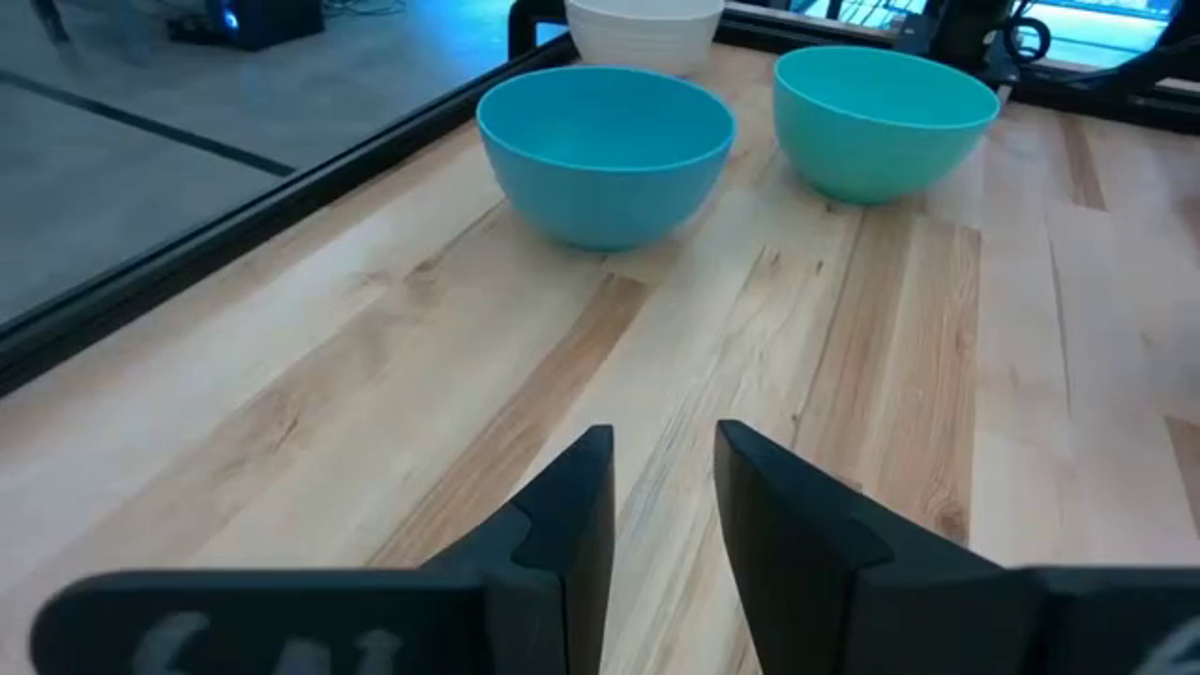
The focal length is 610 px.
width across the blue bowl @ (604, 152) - 13cm
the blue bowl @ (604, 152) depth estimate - 42cm
